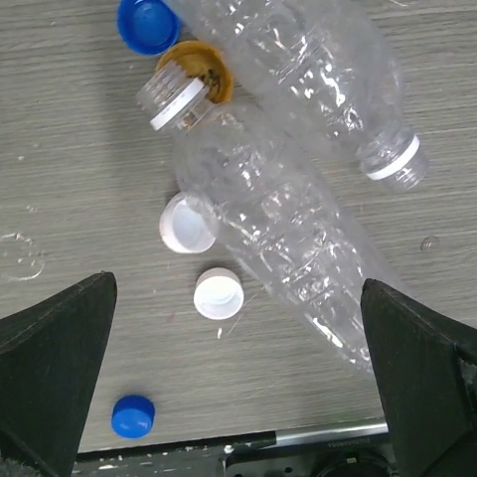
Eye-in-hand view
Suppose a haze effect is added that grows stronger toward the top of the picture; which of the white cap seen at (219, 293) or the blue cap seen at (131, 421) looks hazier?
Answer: The white cap.
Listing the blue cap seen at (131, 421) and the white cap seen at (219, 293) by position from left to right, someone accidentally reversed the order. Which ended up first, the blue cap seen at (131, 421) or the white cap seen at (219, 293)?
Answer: The white cap.
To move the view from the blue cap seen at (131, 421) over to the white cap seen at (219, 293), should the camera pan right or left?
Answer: Right.
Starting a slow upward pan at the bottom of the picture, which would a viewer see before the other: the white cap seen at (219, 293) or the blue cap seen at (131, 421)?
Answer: The blue cap.
